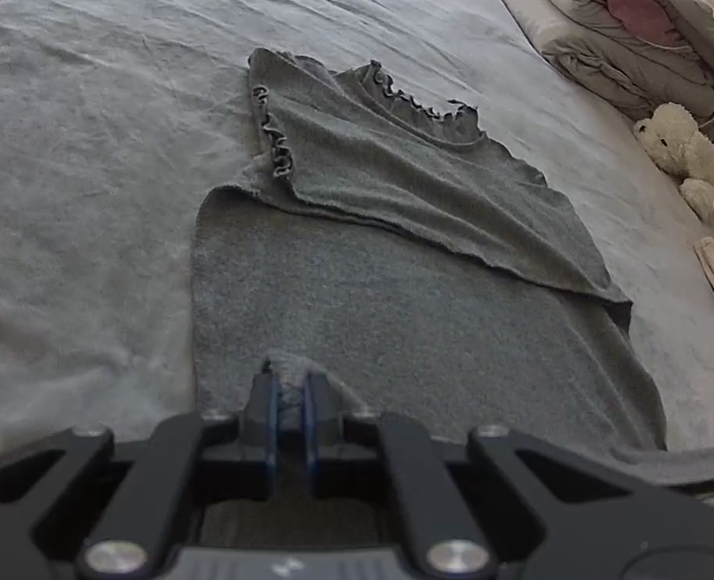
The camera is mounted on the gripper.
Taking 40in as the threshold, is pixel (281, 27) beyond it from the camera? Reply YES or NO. NO.
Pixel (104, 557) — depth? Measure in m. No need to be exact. 0.06m.
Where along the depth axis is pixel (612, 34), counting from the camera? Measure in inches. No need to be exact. 34in.
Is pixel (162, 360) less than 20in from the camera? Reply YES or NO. YES.
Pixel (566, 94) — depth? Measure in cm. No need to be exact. 82cm.
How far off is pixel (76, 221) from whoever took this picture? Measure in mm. 255mm.
